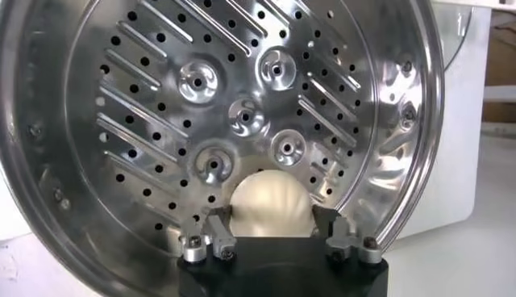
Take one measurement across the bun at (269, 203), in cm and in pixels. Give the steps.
Actual size ≈ 7.3 cm
Opposite edges: (230, 203), (311, 203)
Size in the image = 311 − 230 = 81 px
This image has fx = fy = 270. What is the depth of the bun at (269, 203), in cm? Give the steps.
Distance = focal length × actual size ÷ size in the image = 270 × 7.3 ÷ 81 = 24.3 cm
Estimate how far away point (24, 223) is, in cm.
33.3
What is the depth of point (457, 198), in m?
0.576
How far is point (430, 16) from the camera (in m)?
0.203
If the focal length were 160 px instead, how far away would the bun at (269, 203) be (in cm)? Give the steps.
Distance = focal length × actual size ÷ size in the image = 160 × 7.3 ÷ 81 = 14.4 cm
